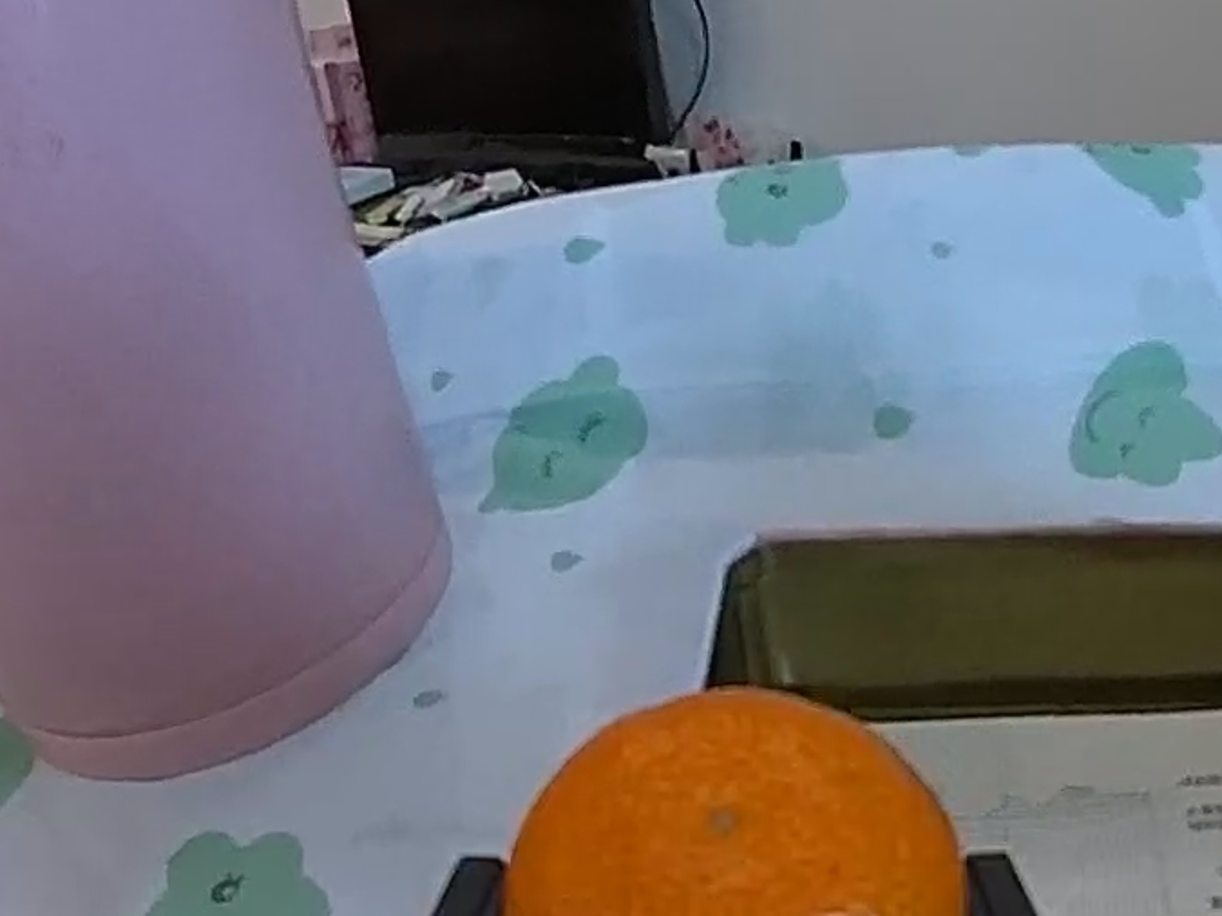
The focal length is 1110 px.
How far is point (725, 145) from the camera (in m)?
1.588
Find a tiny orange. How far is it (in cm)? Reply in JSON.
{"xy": [739, 887], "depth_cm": 9.6}
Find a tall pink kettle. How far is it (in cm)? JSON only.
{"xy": [4, 13], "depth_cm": 15.1}
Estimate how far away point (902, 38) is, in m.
1.414
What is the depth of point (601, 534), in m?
0.294
